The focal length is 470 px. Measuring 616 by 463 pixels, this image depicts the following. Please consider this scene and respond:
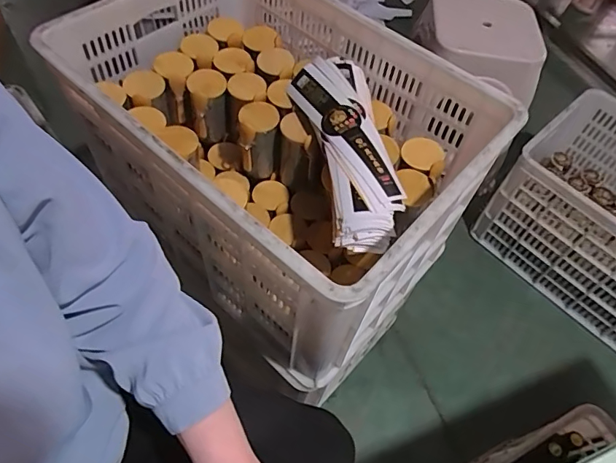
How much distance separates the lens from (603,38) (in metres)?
1.978

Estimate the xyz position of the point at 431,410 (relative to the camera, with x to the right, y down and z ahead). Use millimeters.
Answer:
(293, 423, 1106)

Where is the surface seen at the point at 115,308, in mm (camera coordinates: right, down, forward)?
(-167, 67, 405)

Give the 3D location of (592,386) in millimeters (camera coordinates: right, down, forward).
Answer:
(692, 377, 1133)

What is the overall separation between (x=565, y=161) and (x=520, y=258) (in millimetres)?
360

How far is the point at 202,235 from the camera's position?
0.681 m

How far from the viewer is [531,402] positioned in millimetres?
1118

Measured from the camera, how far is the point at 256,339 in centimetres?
80.3

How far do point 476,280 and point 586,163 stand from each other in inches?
19.76

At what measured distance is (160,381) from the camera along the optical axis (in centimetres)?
40.4

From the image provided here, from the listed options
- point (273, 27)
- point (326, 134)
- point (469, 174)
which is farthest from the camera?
point (273, 27)

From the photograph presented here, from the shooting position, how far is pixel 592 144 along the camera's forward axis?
4.408 ft

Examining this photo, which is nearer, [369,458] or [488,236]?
[369,458]

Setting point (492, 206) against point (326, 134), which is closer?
point (326, 134)

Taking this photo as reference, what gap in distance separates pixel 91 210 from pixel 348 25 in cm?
55.4

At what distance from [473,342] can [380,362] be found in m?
0.248

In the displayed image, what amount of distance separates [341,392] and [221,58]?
31.25 inches

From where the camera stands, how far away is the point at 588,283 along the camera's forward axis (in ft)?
3.857

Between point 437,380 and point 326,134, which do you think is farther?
point 437,380

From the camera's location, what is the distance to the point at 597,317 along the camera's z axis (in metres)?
1.207

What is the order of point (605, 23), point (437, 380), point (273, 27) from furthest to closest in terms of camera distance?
point (605, 23), point (437, 380), point (273, 27)

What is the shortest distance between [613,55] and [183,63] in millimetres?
1982

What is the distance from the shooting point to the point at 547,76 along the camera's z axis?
180.1 cm
